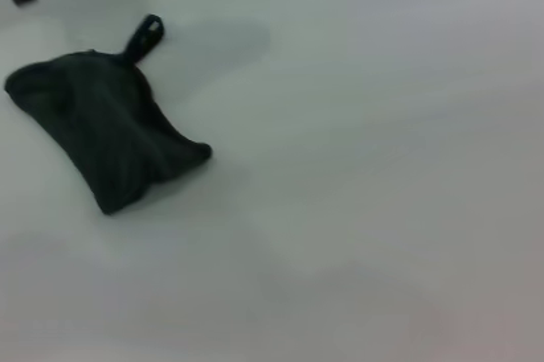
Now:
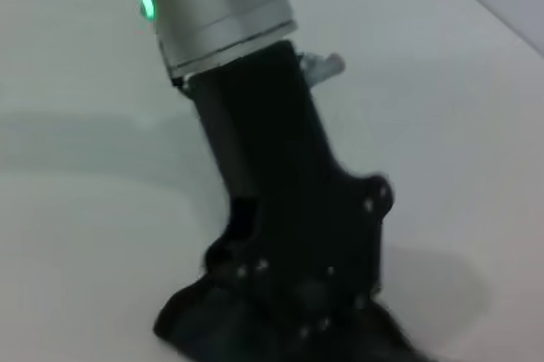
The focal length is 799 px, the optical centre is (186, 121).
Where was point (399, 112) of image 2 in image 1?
[434, 59]
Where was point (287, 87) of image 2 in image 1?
moved
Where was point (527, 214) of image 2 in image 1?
out of view
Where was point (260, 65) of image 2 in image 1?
moved
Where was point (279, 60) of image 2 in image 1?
moved
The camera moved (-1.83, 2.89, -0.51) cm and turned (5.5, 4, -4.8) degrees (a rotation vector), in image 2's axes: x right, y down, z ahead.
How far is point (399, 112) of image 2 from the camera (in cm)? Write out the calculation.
Same point in image 1: (434, 59)
Lens distortion: small
Without the rotation = (434, 59) rotated by (-5.5, -4, 4.8) degrees = (375, 154)
Parallax in y = 154 - 112 = 42 px
Pixels from centre = 154 - 121 = 33 px
Depth = (focal length * move down - pixels from centre * move ahead) / parallax = (799 * 2.89 - 33 * (-0.51)) / 42 = (2309.11 - (-16.83)) / 42 = 2325.94 / 42 = 55.4 cm
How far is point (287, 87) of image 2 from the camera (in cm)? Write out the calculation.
Same point in image 1: it moved, so can't triangulate
Depth by eye ≈ 32.2 cm
